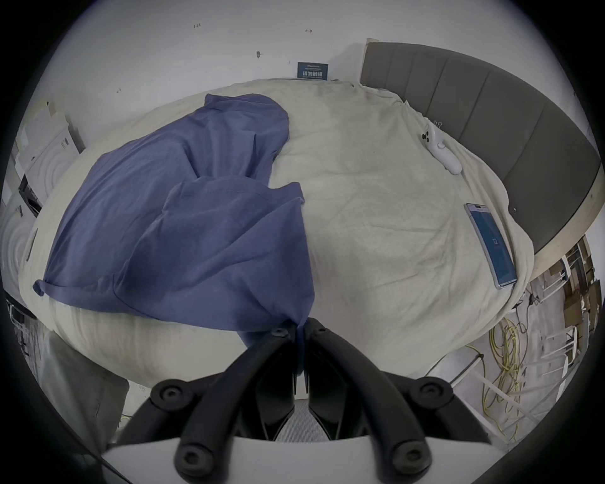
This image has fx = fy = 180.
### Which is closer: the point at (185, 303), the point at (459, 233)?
The point at (185, 303)

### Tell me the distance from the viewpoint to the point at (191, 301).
Roughly 0.141 metres

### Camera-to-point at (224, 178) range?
Roughly 0.197 metres

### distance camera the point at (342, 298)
Roughly 0.145 metres

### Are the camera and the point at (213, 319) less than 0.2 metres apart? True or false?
True

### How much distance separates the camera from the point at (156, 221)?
Roughly 0.168 metres

